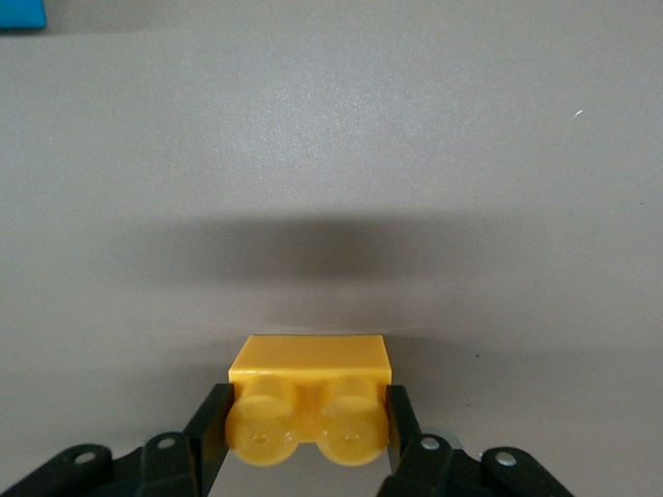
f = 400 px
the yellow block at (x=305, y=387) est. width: 0.053 m.
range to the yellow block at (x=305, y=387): 0.155 m.
